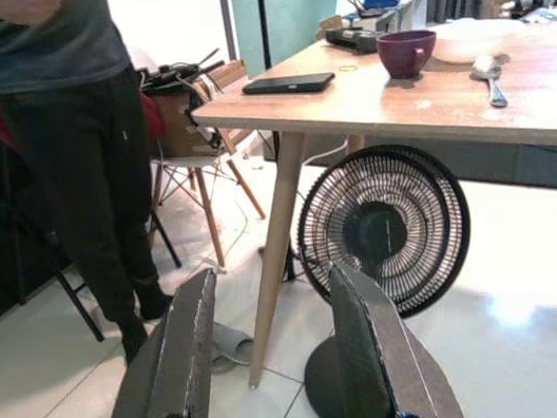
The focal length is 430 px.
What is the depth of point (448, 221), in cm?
82.9
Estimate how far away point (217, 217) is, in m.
1.755
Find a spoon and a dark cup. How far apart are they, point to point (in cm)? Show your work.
Spoon: pixel (484, 70), depth ≈ 72.7 cm
Dark cup: pixel (405, 52), depth ≈ 78.4 cm
Gap across the image ≈ 12.4 cm
Depth gap = 78.4 − 72.7 = 5.7 cm
Distance = √(gap across the image² + depth gap²) = √(12.4² + 5.7²) = 13.6 cm
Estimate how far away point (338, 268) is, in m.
0.108
